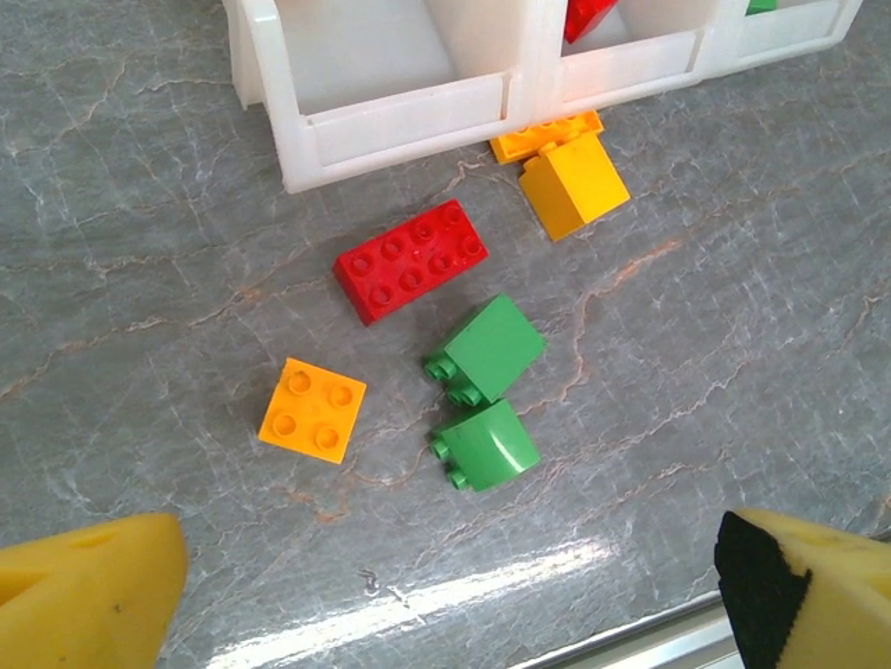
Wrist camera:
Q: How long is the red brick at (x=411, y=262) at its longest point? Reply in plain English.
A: around 6.6cm
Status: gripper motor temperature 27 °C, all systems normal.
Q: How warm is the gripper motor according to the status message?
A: The gripper motor is at 27 °C.
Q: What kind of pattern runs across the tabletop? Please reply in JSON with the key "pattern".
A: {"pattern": "marble-like veins"}
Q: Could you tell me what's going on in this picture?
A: A gripper's yellow fingers frame a view of colourful toy building bricks scattered on a table beside a white compartmented bin.
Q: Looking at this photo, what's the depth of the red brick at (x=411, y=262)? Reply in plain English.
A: About 24.4cm.
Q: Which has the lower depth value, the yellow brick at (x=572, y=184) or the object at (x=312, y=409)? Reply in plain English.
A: It looks like the object at (x=312, y=409) is nearer.
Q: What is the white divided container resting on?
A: A grey, stone-look surface
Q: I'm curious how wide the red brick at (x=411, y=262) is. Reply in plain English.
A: I'd estimate 3.1cm.
